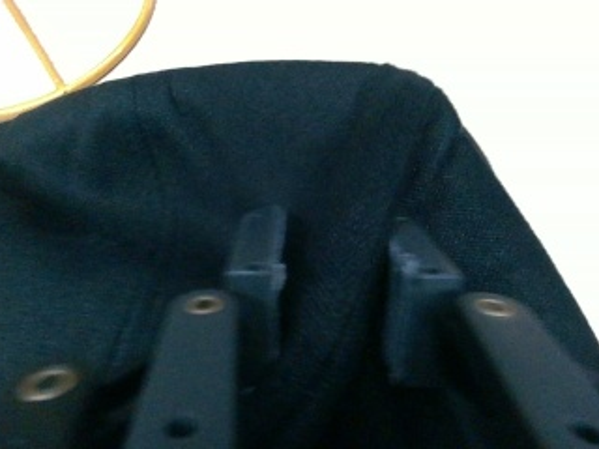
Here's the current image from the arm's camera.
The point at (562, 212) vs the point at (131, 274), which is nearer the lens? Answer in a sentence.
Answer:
Out of the point at (562, 212) and the point at (131, 274), closest to the camera is the point at (131, 274).
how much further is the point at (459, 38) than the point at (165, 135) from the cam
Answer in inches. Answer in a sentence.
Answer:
Depth-wise, the point at (459, 38) exceeds the point at (165, 135) by 2.6 in.
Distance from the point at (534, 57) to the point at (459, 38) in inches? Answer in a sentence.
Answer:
In the real scene, the point at (459, 38) and the point at (534, 57) are separated by 1.6 in, point to point.
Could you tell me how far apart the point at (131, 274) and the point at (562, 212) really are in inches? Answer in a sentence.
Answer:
Taking depth into account, the point at (131, 274) and the point at (562, 212) are 7.3 in apart.
